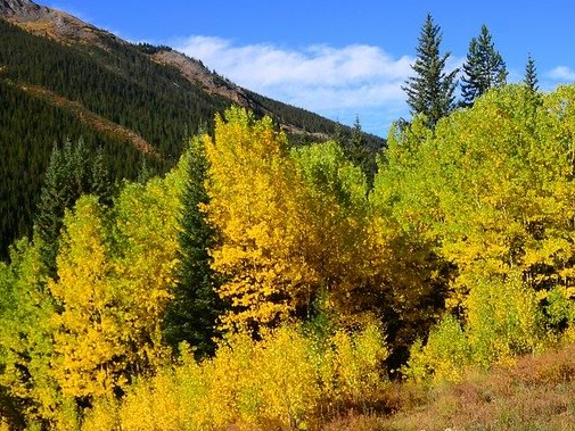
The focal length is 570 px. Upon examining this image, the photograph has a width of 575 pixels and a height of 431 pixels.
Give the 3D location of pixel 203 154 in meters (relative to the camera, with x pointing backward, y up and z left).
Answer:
(-26.61, 2.87, 3.95)

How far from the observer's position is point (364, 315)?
22383 mm

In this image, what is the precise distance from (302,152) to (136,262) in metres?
17.8

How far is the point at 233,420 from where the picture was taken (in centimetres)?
1568

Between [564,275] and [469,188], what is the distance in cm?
445

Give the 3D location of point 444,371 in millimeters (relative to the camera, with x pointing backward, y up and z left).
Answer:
(-16736, -4450, -4440)

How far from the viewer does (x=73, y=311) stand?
23.2m

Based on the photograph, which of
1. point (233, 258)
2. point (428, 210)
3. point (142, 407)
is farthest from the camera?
point (428, 210)

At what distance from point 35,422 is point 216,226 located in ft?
48.3

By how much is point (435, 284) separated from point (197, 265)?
1094cm

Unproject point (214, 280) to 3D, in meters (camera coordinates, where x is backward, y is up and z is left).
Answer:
(-23.27, -2.66, 3.00)

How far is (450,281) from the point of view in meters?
24.6

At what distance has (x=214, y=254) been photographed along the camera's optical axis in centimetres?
2016

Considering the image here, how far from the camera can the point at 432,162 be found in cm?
2673

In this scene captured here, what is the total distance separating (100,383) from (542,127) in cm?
1946

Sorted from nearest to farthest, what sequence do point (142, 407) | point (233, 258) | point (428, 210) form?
point (142, 407) < point (233, 258) < point (428, 210)

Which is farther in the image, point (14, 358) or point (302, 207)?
point (14, 358)

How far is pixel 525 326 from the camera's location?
54.5 feet

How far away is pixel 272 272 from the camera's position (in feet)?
66.1

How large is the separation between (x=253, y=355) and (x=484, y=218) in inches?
381

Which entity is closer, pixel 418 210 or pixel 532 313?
pixel 532 313

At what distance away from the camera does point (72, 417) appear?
2129 centimetres
